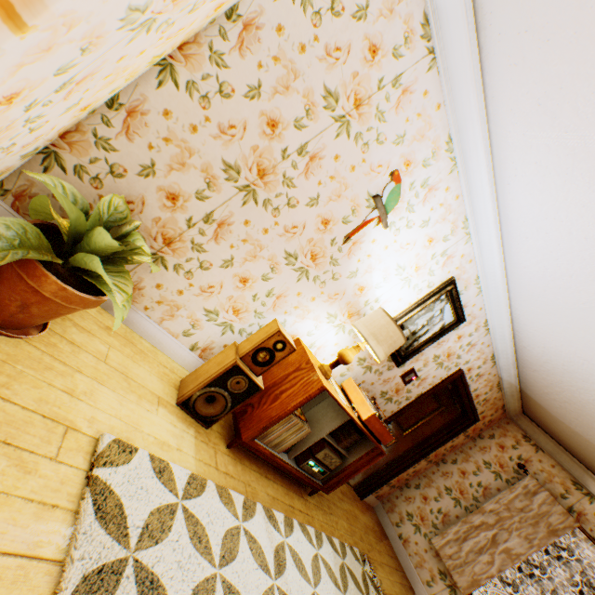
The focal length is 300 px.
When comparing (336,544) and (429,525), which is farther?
(429,525)

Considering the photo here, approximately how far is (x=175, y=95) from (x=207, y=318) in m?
1.57

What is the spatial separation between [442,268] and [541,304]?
1.09 m

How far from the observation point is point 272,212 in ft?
7.37

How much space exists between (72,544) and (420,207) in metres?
3.02

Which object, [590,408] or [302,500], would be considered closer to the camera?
[302,500]

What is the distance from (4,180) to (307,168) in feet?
5.96

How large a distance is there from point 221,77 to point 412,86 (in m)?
1.33

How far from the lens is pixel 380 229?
262cm

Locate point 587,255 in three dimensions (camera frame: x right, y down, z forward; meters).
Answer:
(2.21, -0.32, 2.27)

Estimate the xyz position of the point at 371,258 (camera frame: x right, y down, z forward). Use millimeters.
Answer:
(683, -357, 2750)

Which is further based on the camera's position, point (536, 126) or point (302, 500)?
point (302, 500)

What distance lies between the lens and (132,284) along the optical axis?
1.44m

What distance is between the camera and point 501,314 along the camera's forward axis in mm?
3699

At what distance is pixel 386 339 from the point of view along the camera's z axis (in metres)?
2.54

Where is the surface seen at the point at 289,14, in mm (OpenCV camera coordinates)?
(-45, -1629, 1712)

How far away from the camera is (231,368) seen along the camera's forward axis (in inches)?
88.8

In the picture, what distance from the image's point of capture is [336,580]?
2643 mm

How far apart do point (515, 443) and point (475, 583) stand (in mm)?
2168

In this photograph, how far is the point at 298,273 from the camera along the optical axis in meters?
2.58

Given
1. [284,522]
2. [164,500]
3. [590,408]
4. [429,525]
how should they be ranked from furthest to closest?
[429,525], [590,408], [284,522], [164,500]

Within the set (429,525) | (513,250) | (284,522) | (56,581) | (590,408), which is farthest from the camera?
(429,525)

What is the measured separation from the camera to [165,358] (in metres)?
2.52
